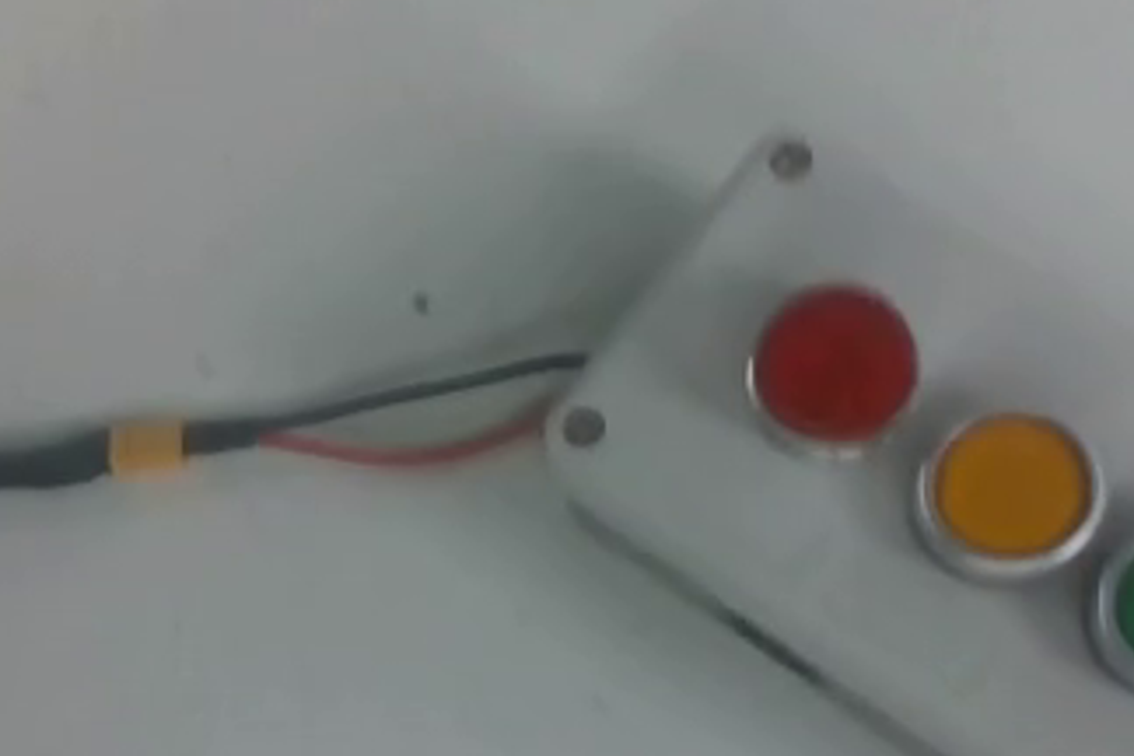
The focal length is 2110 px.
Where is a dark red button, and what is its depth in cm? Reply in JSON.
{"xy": [838, 358], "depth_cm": 33.9}
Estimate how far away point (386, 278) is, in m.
0.438
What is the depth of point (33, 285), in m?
0.447
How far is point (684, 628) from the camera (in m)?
0.418
